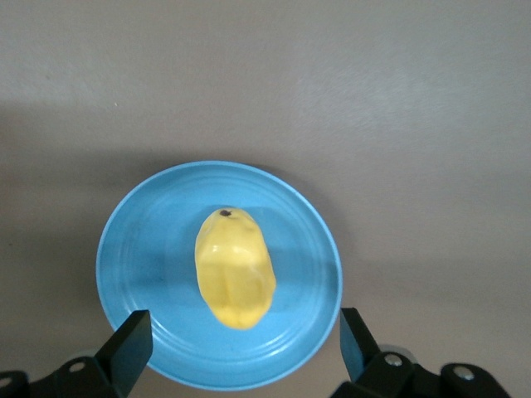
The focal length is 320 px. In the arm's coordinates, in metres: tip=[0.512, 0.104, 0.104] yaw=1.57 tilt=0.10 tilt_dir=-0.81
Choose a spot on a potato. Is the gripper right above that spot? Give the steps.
Potato: at (236, 266)
Spot straight below the gripper: (255, 276)
Gap right in the image ≈ -0.013 m
Gap up in the image ≈ 0.008 m
Image right, in the arm's axes = (cos(yaw), sin(yaw)) = (cos(1.57), sin(1.57)) = (0.001, 1.000)
Image up, in the arm's axes = (-sin(yaw), cos(yaw)) = (-1.000, 0.001)
Move = gap right × image right + gap up × image up = -0.013 × (0.001, 1.000) + 0.008 × (-1.000, 0.001) = (-0.008, -0.013) m
New position = tip + move = (0.512, 0.104) + (-0.008, -0.013) = (0.504, 0.091) m
Distance to move = √((-0.008)² + (-0.013)²) = 0.015 m
Lined up (within 0.02 m)? 0.015 < 0.02, so yes
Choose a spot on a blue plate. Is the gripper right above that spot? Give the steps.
Blue plate: at (141, 249)
Spot straight below the gripper: (255, 276)
Gap right in the image ≈ -0.102 m
Gap up in the image ≈ -0.001 m
Image right, in the arm's axes = (cos(yaw), sin(yaw)) = (cos(1.57), sin(1.57)) = (0.001, 1.000)
Image up, in the arm's axes = (-sin(yaw), cos(yaw)) = (-1.000, 0.001)
Move = gap right × image right + gap up × image up = -0.102 × (0.001, 1.000) + (-0.001) × (-1.000, 0.001) = (0.001, -0.102) m
New position = tip + move = (0.512, 0.104) + (0.001, -0.102) = (0.513, 0.002) m
Distance to move = √(0.001² + (-0.102)²) = 0.102 m
Lined up (within 0.02 m)? 0.102 ≥ 0.02, so no
